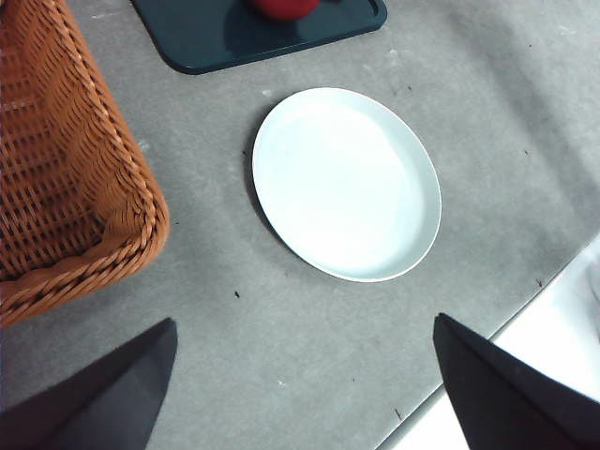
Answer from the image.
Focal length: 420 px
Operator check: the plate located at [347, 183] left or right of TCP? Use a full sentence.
The plate is positioned to the gripper's right.
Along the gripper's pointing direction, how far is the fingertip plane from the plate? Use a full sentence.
Only counting the approach direction, the plate is forward of the fingertip plane by 27.9 cm.
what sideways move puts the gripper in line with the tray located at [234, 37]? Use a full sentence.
With respect to the gripper tips, the lateral displacement of the tray is 6.9 cm to the left.
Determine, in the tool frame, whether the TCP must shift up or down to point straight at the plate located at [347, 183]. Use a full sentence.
To aim directly at the plate located at [347, 183], the end effector must shift, in its own frame, down.
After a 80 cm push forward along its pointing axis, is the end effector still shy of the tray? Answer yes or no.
no
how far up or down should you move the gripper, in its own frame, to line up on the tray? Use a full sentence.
The end-effector-frame vertical offset from the gripper line to the tray comes out to 9.6 cm up.
